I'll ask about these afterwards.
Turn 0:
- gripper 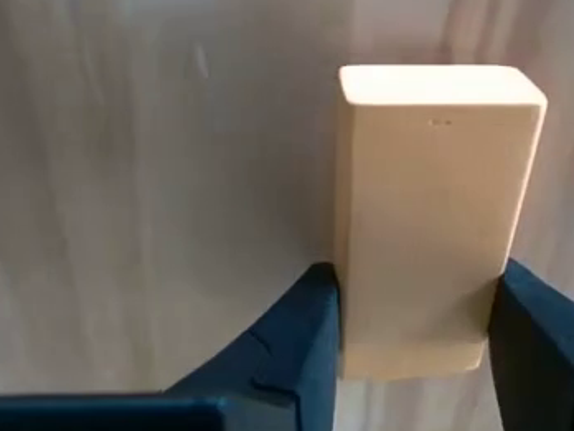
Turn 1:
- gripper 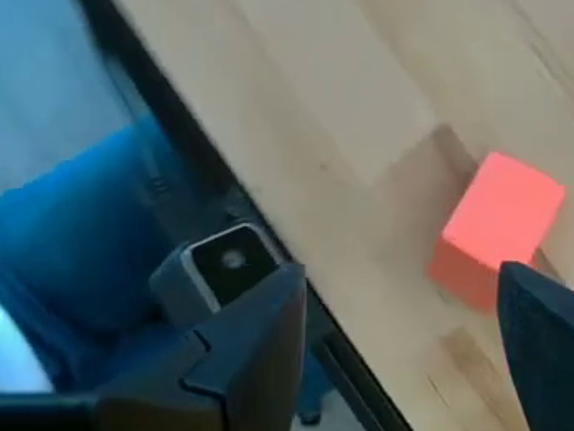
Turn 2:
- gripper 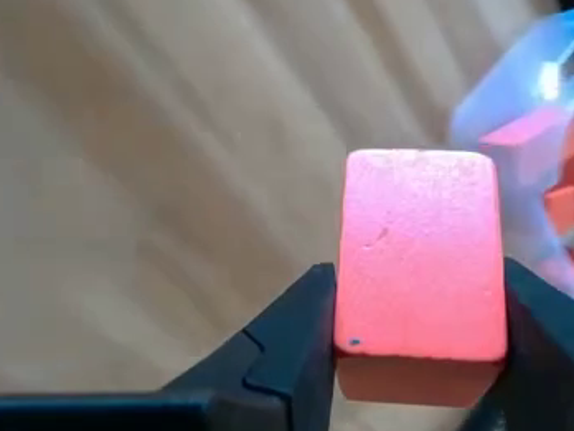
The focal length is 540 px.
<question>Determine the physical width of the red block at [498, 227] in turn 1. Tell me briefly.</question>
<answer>0.03 meters wide.</answer>
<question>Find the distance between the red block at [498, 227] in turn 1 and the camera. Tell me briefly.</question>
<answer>Depth: 0.18 meters.</answer>
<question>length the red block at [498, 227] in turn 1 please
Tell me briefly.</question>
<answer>Maybe 0.06 meters.</answer>
